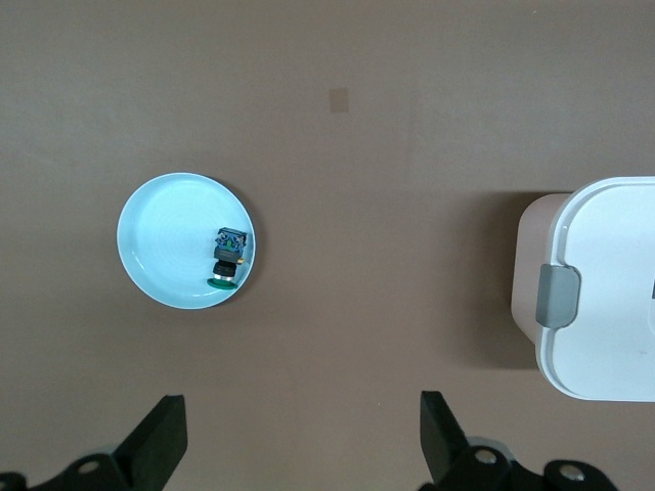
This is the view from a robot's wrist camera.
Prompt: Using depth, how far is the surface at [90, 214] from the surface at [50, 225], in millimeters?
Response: 60 millimeters.

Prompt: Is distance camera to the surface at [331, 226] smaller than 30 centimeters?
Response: No.

